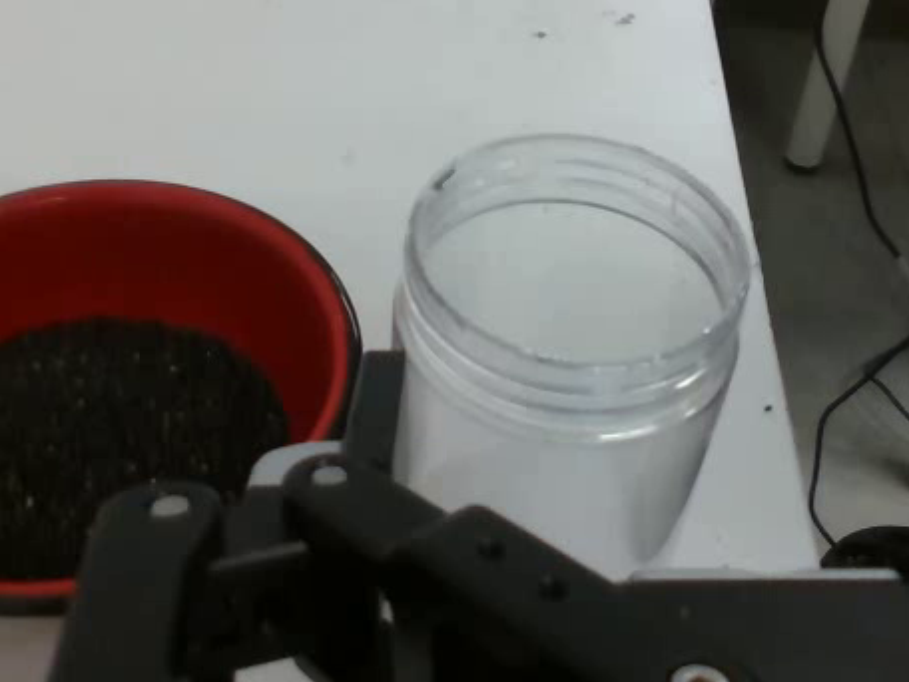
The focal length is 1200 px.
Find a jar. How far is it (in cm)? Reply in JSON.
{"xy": [569, 302], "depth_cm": 23.9}
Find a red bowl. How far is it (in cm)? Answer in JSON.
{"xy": [6, 266], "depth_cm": 38.5}
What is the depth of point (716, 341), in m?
0.200
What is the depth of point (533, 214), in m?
0.236
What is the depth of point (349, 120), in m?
0.523
